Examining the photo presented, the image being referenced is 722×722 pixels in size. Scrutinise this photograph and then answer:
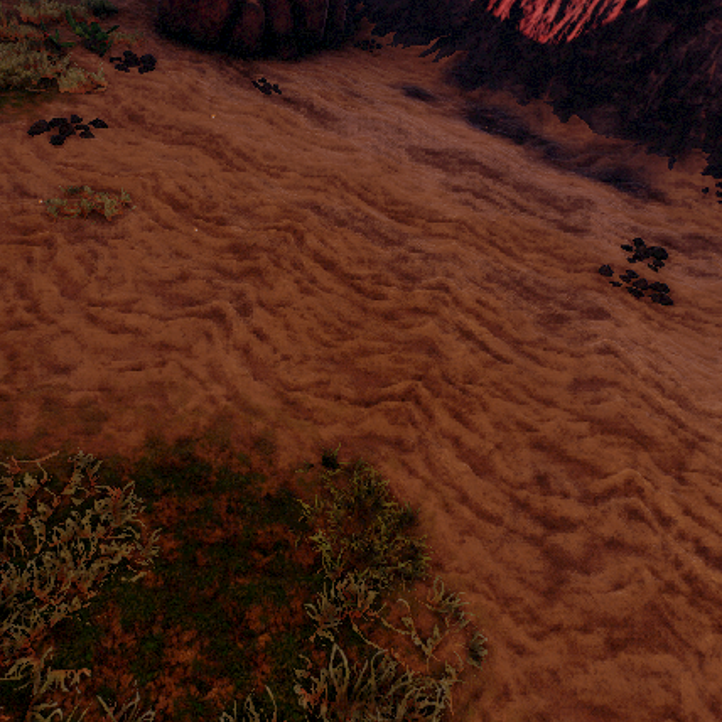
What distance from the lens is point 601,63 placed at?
31.1 feet

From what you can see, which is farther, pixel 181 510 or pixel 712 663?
pixel 712 663

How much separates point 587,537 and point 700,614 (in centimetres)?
57

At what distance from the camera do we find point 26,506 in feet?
7.59

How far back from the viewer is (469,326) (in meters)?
4.28

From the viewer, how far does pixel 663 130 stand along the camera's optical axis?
8.74m

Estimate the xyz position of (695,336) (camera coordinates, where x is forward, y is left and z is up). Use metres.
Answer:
(5.20, -2.91, 0.26)

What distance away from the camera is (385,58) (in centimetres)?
1018

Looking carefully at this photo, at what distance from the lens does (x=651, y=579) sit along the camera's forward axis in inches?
122

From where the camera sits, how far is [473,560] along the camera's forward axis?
9.37 ft

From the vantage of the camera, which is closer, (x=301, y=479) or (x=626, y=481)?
(x=301, y=479)

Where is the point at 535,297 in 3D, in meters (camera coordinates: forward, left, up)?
(4.93, -1.49, 0.58)

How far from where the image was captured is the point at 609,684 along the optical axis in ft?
8.63

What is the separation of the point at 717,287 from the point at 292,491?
17.9ft

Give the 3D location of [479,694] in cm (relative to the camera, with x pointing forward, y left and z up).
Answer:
(243, -46, -135)

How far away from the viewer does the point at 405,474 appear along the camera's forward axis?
310cm

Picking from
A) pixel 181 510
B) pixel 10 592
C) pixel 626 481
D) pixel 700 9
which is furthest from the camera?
pixel 700 9

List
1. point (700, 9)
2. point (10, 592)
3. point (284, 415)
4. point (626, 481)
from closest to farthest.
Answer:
1. point (10, 592)
2. point (284, 415)
3. point (626, 481)
4. point (700, 9)

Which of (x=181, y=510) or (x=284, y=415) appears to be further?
(x=284, y=415)

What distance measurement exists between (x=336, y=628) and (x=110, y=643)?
2.96 ft

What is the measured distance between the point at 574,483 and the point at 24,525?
2940 mm

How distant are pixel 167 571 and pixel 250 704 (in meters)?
0.61

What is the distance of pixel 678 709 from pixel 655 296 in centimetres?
382
